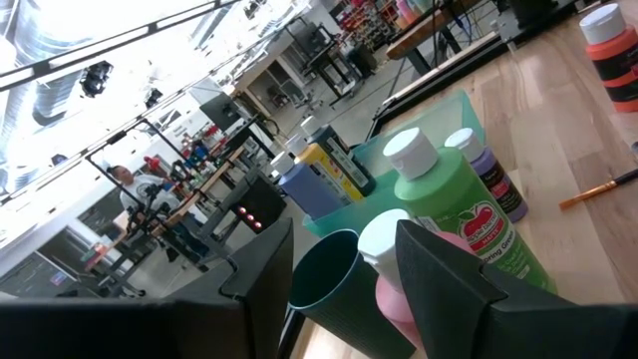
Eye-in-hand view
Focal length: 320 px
Should I advise someone starting from the red bottle near x=610, y=35 to search to the right in the image for the green bottle near x=442, y=190?
No
To stop the red bottle near x=610, y=35 from being pushed sideways into the dark cup near x=337, y=315, which side of the red bottle near x=610, y=35 should a stopper go on, left or right, as the camera sees it?
Left
In a depth image where larger numbers mean farther from the camera, which would have the larger value, the pink bottle near x=377, y=252 or the green bottle near x=442, y=190?
The green bottle
Lowering the maximum range of a depth filter until one of the red bottle near x=610, y=35 or the green bottle near x=442, y=190 is dropped, which goes first?
The red bottle
When the dark cup near x=337, y=315 and the green bottle near x=442, y=190 are slid together sideways, which edge of the dark cup near x=337, y=315 makes contact, right or left?
Right
